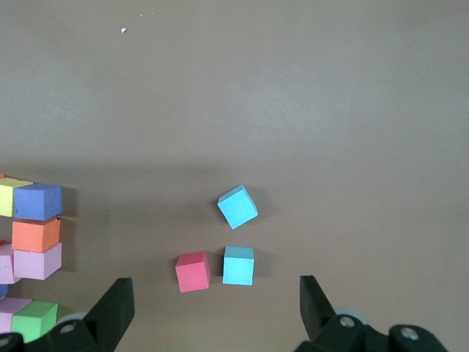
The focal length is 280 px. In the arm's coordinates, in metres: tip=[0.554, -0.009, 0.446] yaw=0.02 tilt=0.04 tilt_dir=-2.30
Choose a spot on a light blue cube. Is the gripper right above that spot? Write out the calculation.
Light blue cube: at (237, 205)
Spot straight below the gripper: (234, 174)
Gap right in the picture: about 0.005 m
Gap up in the picture: about -0.054 m
Picture right, in the arm's axes = (cos(yaw), sin(yaw)) = (cos(0.02), sin(0.02)) = (1.000, 0.020)
Picture up, in the arm's axes = (-sin(yaw), cos(yaw)) = (-0.020, 1.000)
Move = gap right * picture right + gap up * picture up = 0.005 * (1.000, 0.020) + (-0.054) * (-0.020, 1.000) = (0.006, -0.054) m
Target = tip + move = (0.554, -0.009) + (0.006, -0.054) = (0.560, -0.063) m
Length of the move = sqrt(0.006^2 + (-0.054)^2) = 0.054 m
Lined up (within 0.02 m)? 0.054 >= 0.02, so no
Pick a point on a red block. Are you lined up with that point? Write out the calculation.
Red block: at (193, 269)
Spot straight below the gripper: (234, 174)
Gap right in the picture: about -0.088 m
Gap up in the picture: about -0.188 m
Picture right, in the arm's axes = (cos(yaw), sin(yaw)) = (cos(0.02), sin(0.02)) = (1.000, 0.020)
Picture up, in the arm's axes = (-sin(yaw), cos(yaw)) = (-0.020, 1.000)
Move = gap right * picture right + gap up * picture up = -0.088 * (1.000, 0.020) + (-0.188) * (-0.020, 1.000) = (-0.084, -0.190) m
Target = tip + move = (0.554, -0.009) + (-0.084, -0.190) = (0.470, -0.199) m
Length of the move = sqrt((-0.084)^2 + (-0.190)^2) = 0.208 m
Lined up (within 0.02 m)? 0.208 >= 0.02, so no
